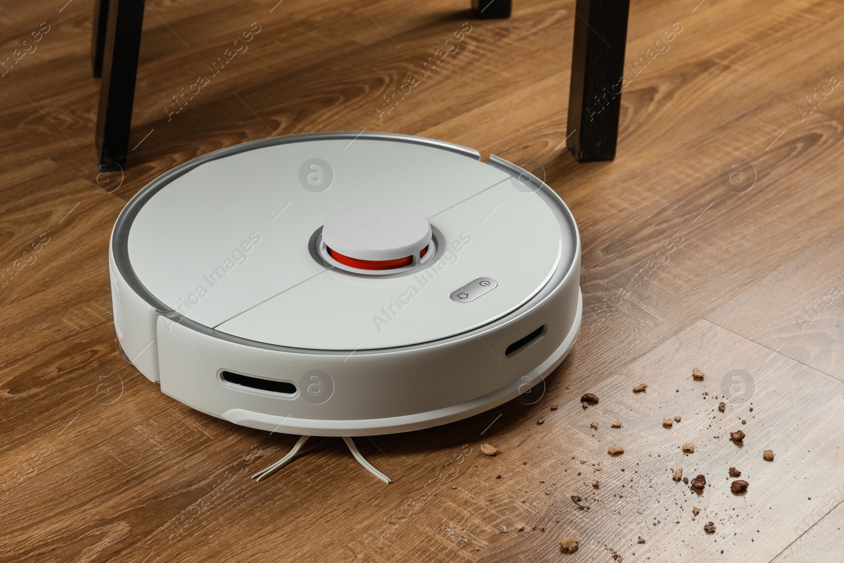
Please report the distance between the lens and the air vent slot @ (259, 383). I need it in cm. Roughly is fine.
94 centimeters

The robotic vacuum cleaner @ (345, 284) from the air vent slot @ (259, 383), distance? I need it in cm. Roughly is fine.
10 centimeters

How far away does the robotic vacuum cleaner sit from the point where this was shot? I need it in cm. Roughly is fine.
97 centimeters

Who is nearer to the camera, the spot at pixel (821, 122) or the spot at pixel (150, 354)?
The spot at pixel (150, 354)

